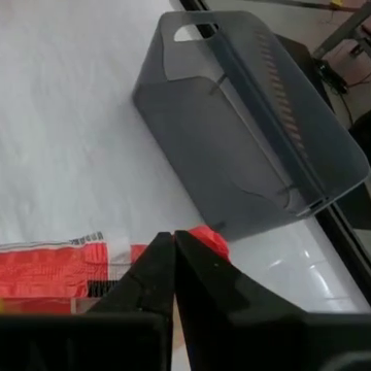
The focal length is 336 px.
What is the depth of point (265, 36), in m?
0.331
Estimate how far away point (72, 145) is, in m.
0.272
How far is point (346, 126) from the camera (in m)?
2.072
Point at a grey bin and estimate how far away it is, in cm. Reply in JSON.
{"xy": [260, 124], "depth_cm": 37.9}
